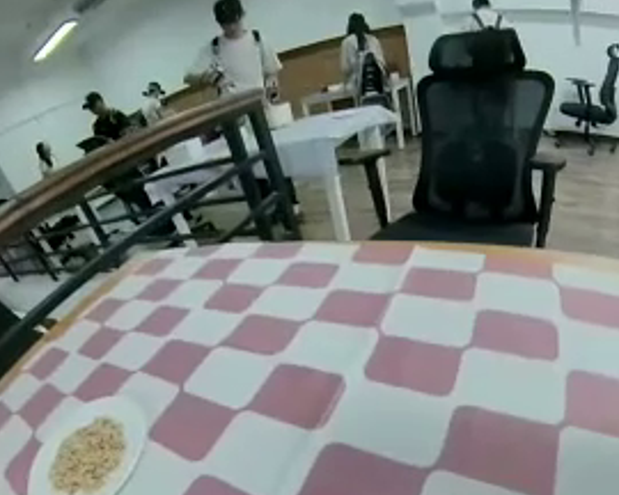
- Depth of the point at <590, 244> from the viewer? Use millimeters. Reply in plain English.
- Roughly 1858 millimeters.
- camera to the point at <363, 111> distance pls
Use millimeters. Reply in plain English.
- Looks like 2190 millimeters.
- What distance is there between the point at <583, 113> and the point at <572, 427>? Use millimeters. Reply in plain English.
- About 4132 millimeters.
- From the viewpoint of this shot, is the point at <14, 383> under 200 millimeters away? Yes or no?
- No
- I'd like to know which is nearer the camera: the point at <583, 113> or the point at <184, 484>. Reply in plain English.
- The point at <184, 484>, it seems.
- Range to the point at <182, 436>? Use millimeters. Reply in plain English.
- It's roughly 278 millimeters from the lens.
